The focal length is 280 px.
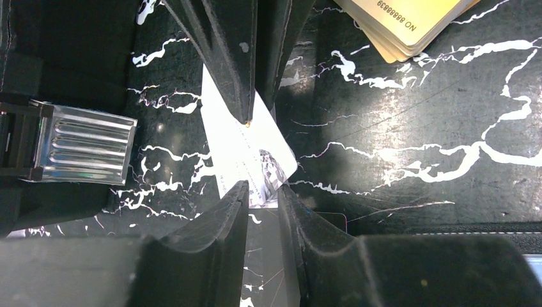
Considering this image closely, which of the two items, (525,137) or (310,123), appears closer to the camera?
(525,137)

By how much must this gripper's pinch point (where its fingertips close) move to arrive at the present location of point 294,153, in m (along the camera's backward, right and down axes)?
(-0.034, 0.021, -0.019)

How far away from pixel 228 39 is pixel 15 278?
0.10 m

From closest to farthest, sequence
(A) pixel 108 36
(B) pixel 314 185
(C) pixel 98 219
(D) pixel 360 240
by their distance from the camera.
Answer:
(D) pixel 360 240
(B) pixel 314 185
(A) pixel 108 36
(C) pixel 98 219

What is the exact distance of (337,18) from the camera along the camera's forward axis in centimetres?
17.1

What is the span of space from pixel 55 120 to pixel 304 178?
0.21m

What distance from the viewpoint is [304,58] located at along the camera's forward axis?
0.18m

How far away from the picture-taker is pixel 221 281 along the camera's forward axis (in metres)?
0.07

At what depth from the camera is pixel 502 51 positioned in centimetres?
12.8

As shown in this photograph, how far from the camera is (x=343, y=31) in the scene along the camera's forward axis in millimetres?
169

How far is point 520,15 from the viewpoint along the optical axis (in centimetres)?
12.5

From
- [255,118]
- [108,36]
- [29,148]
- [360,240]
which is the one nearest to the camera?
[360,240]

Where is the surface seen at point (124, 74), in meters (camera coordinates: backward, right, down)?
(-0.290, -0.149, -0.086)

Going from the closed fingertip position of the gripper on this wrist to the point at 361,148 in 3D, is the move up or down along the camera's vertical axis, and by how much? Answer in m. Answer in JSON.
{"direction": "up", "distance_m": 0.022}

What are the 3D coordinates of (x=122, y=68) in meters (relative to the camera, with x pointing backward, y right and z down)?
(-0.286, -0.150, -0.092)

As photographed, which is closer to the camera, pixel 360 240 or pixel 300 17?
pixel 360 240

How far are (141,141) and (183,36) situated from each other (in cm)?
11.0

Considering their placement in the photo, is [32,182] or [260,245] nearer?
[260,245]

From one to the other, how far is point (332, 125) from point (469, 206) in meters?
0.08

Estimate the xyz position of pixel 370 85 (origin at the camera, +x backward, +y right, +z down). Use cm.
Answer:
(-15.9, 6.0, -4.1)

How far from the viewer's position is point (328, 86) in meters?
0.17

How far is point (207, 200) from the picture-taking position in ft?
0.73

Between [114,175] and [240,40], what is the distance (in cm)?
21.5

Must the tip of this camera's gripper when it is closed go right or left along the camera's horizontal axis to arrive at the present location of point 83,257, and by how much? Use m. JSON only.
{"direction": "left", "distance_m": 0.019}

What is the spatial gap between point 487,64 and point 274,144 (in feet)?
0.36

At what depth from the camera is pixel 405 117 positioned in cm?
14.8

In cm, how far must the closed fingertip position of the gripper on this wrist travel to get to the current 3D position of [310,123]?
5.7
